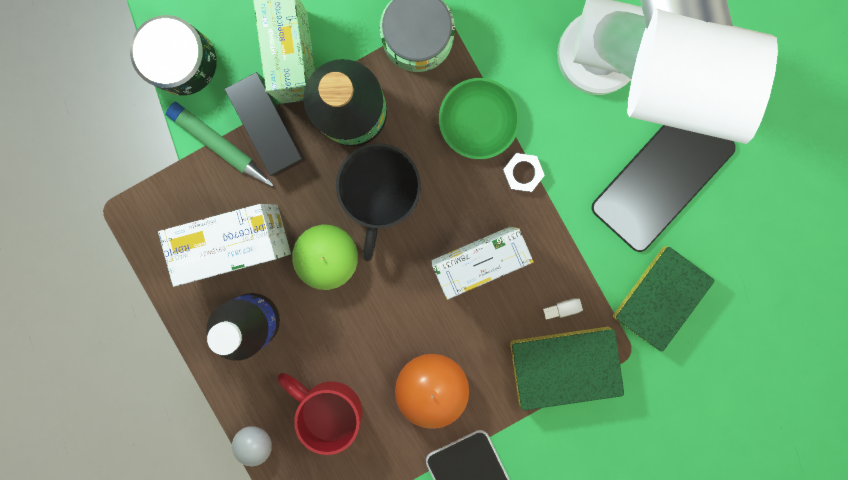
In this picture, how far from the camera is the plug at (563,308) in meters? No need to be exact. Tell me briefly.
It's roughly 1.6 metres from the lens.
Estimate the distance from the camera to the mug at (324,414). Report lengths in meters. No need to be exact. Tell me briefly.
Around 1.6 metres.
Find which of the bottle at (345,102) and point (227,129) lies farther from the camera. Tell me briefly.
The more distant is point (227,129).
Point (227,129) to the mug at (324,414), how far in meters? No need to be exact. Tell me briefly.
I'd say 0.3 metres.
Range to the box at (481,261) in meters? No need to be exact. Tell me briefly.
Around 1.4 metres.
